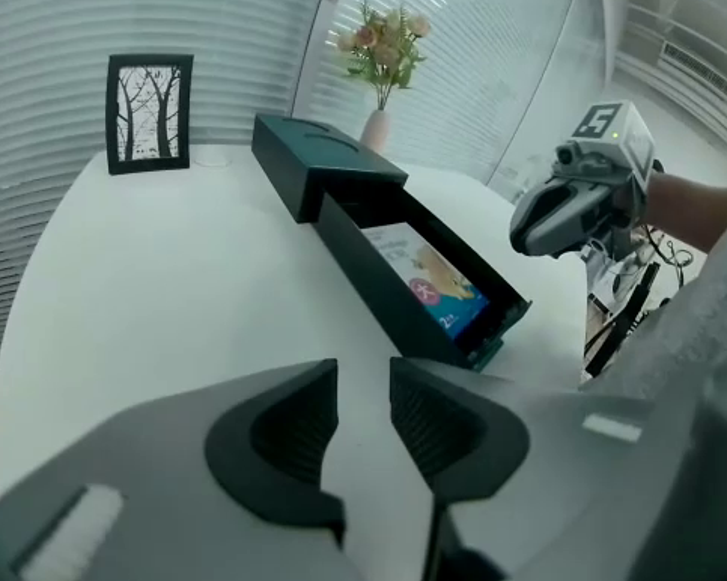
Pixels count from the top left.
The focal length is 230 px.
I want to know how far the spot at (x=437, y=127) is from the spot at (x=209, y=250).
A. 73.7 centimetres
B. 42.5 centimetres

A

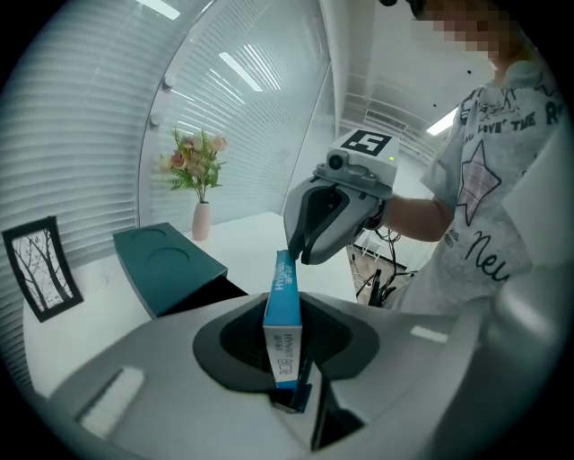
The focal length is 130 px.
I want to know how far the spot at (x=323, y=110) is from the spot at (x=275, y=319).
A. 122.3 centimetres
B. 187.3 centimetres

B

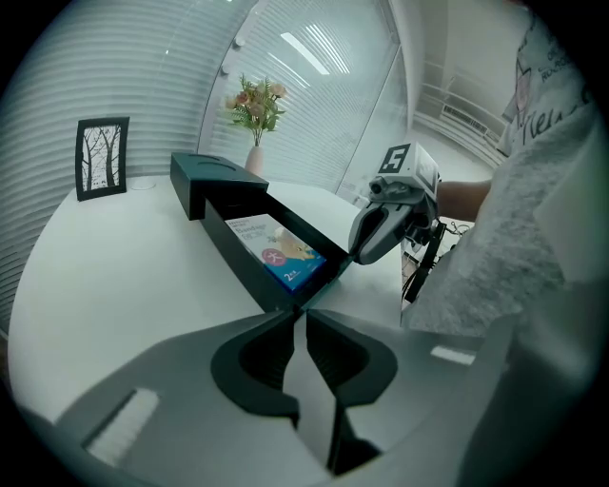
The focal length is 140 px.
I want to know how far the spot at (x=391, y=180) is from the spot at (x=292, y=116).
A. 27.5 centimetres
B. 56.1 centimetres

B

